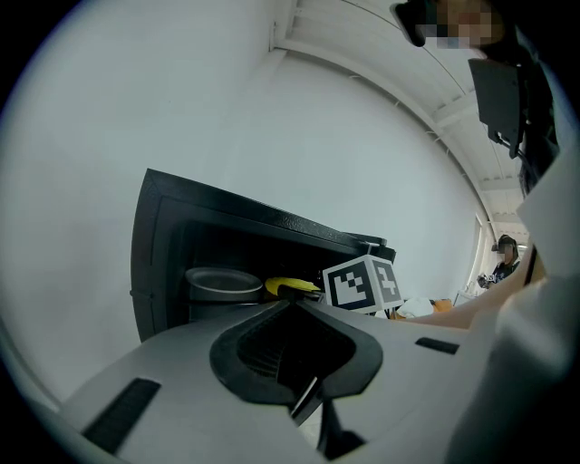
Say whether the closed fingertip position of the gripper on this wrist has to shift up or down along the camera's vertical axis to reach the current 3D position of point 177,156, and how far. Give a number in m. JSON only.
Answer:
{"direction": "up", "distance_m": 0.399}

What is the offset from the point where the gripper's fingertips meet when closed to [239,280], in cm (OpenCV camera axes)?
(-13.5, 6.7, 20.9)

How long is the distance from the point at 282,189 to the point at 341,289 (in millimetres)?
792

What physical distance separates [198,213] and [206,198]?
0.051ft

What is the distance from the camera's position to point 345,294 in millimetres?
146

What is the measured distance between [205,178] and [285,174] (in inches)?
19.85

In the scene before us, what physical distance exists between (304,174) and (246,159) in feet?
1.291

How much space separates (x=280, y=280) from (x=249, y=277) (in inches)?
3.61

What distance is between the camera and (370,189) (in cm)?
95.8

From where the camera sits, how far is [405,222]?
3.377 feet

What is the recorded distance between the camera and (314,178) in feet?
2.914

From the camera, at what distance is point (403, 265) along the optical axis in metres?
1.047

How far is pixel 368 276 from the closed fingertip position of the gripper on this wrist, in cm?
8.3

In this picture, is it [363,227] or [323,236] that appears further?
[363,227]

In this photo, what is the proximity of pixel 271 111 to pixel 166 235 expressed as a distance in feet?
3.739

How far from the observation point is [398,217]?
1013 millimetres

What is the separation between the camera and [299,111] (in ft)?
2.764

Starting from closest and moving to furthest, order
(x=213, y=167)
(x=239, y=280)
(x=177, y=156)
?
1. (x=239, y=280)
2. (x=177, y=156)
3. (x=213, y=167)

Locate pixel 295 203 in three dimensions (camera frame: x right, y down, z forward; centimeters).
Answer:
(3.4, -18.9, 87.7)

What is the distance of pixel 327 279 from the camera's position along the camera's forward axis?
17.2 centimetres

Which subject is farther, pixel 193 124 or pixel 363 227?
pixel 363 227

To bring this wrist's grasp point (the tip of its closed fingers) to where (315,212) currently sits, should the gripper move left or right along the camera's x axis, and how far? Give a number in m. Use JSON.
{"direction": "right", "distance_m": 0.161}

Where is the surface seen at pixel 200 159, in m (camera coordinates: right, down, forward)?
(-0.526, -0.430, 0.661)

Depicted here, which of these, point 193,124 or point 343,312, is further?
point 193,124

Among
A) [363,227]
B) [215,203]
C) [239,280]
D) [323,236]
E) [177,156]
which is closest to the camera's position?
[215,203]

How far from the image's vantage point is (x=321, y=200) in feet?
2.968

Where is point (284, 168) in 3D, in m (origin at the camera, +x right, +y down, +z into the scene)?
(-0.043, -0.424, 0.851)
